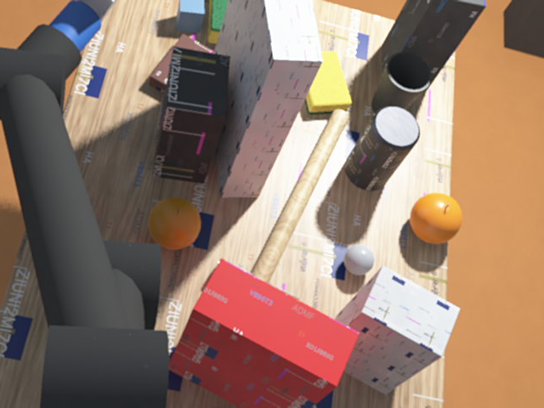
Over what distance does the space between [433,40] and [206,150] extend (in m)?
0.370

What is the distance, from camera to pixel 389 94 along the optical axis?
3.652 feet

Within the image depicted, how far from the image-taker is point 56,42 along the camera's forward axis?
3.007 ft

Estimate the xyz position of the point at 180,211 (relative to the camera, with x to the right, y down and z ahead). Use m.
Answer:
(-0.110, 0.009, 0.963)

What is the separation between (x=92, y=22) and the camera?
95.4 cm

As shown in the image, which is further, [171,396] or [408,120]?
[408,120]

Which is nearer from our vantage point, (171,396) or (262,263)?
(171,396)

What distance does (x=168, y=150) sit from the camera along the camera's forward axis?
3.215 feet

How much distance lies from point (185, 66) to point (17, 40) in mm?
1051

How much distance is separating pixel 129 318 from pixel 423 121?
2.184ft

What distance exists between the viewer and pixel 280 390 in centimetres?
82.3

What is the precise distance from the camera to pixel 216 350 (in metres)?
0.811

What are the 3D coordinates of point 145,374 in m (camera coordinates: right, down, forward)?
(-0.093, 0.126, 0.591)

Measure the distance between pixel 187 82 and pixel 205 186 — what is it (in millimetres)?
179

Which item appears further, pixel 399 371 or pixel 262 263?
pixel 262 263

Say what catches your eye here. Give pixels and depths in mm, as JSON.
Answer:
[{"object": "sponge", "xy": [328, 87], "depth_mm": 1140}, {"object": "ball", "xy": [359, 259], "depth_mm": 1015}, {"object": "box", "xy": [263, 86], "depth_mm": 826}]

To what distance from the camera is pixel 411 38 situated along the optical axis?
43.57 inches

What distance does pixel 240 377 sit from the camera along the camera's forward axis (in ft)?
2.778
